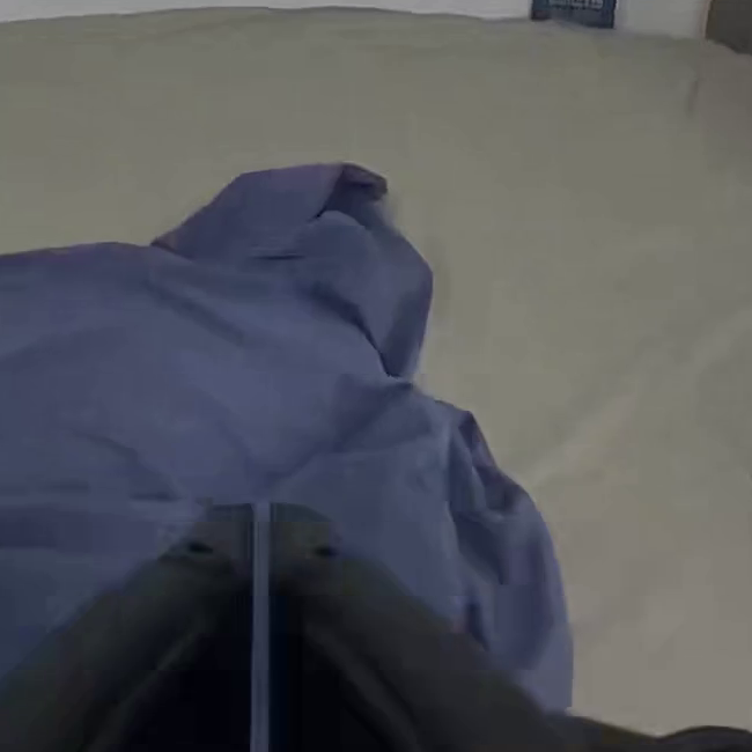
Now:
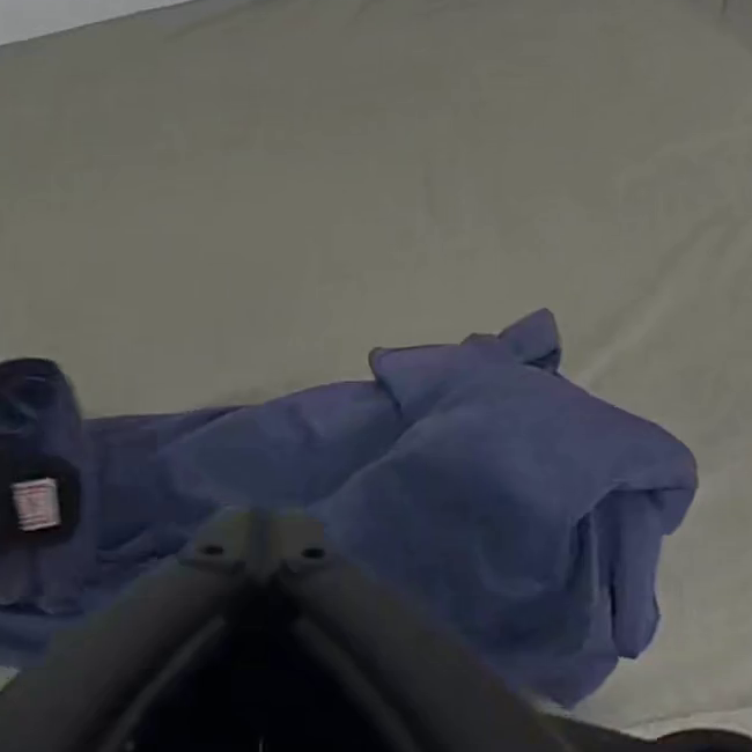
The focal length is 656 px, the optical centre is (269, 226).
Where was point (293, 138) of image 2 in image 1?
[233, 177]
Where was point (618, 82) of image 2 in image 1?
[579, 167]
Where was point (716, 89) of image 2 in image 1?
[679, 188]
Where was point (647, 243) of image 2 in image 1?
[597, 346]
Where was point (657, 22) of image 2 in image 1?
[624, 109]
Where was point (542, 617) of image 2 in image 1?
out of view
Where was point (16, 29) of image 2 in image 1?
out of view
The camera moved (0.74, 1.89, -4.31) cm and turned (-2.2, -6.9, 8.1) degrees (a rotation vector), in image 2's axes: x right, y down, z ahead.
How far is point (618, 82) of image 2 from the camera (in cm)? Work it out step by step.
Match in image 1: (579, 167)
Lens distortion: too large to triangulate
Depth ≈ 61.0 cm
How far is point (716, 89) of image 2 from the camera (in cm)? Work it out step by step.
Match in image 1: (679, 188)
Lens distortion: too large to triangulate
Depth ≈ 55.8 cm
